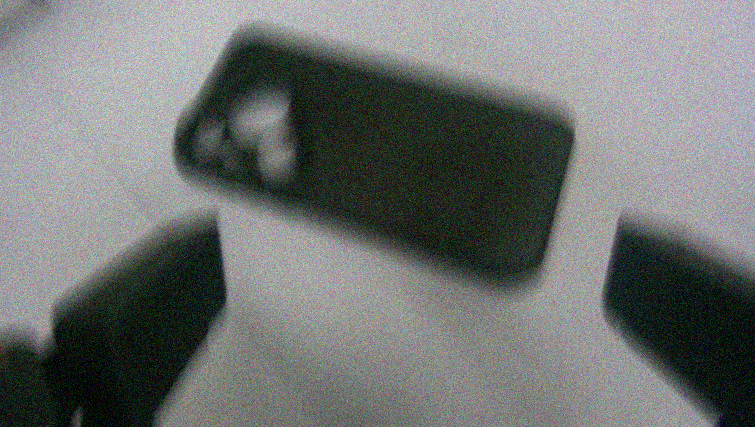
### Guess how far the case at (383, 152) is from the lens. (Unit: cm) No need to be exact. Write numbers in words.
sixteen centimetres

